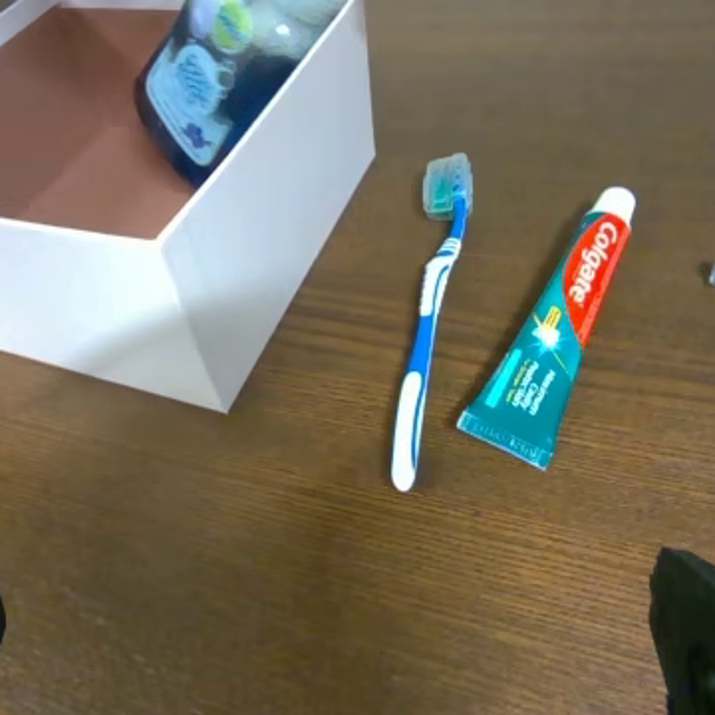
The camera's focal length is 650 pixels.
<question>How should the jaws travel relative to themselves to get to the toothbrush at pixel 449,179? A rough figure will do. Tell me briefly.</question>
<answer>About 7 cm to the right, 2 cm up and 26 cm forward.</answer>
